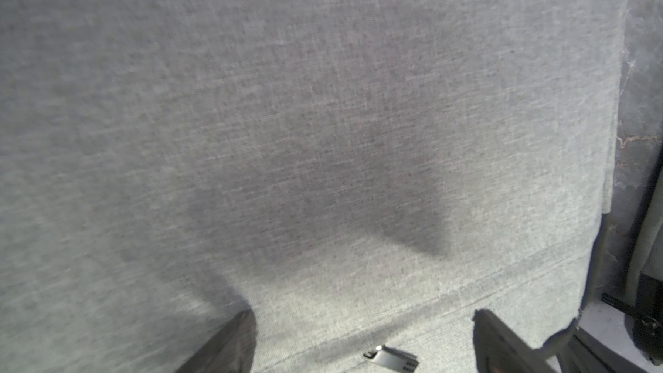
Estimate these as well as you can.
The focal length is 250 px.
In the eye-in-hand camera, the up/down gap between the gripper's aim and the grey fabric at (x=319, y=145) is 0.06m up.
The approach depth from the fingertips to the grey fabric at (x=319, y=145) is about 0.02m.
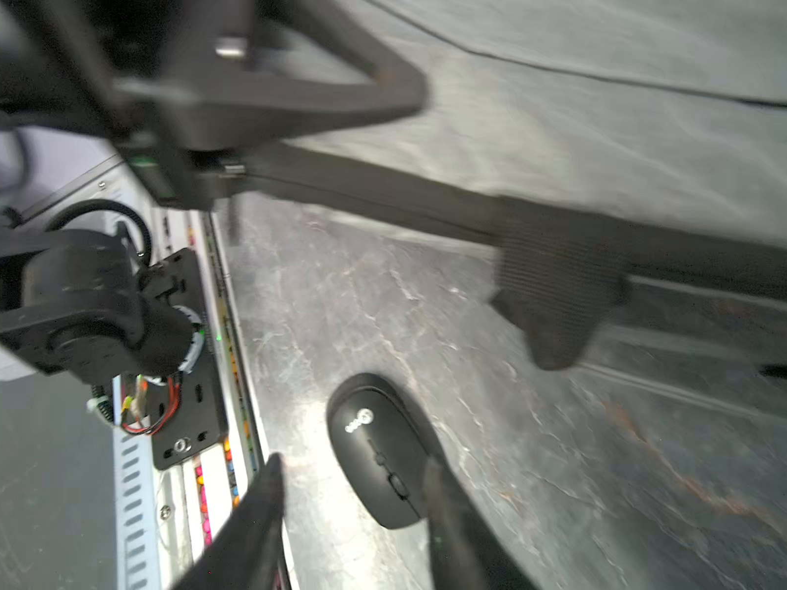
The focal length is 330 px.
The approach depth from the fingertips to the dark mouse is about 0.09m.
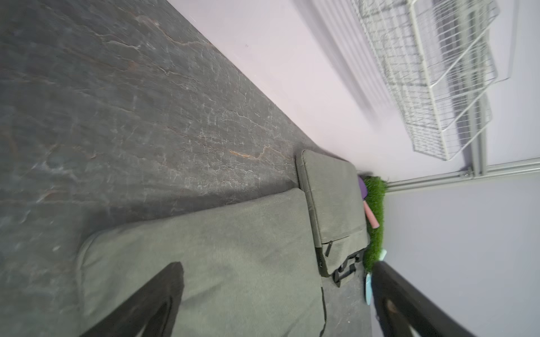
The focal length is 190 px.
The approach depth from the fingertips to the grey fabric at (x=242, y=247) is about 0.15m.
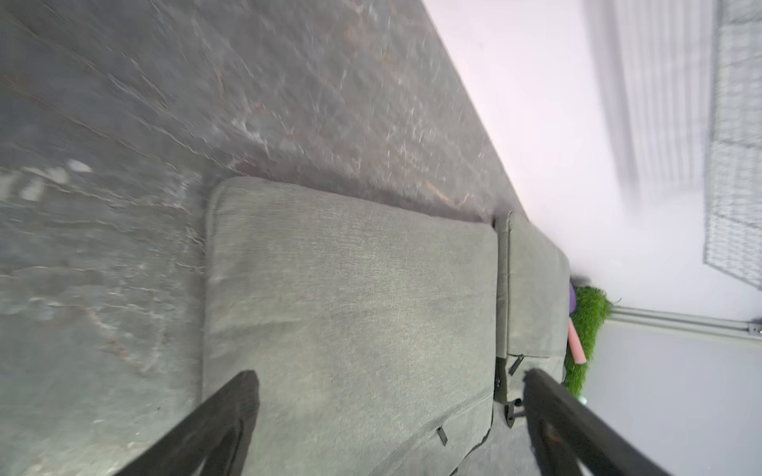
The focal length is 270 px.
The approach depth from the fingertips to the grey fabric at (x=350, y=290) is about 0.12m.
